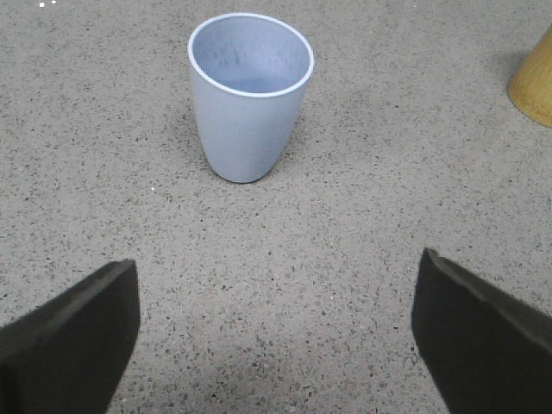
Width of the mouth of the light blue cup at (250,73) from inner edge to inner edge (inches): 2.9 inches
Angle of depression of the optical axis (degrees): 57 deg
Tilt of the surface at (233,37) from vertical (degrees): 4 deg
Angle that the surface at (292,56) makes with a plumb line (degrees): 5 deg
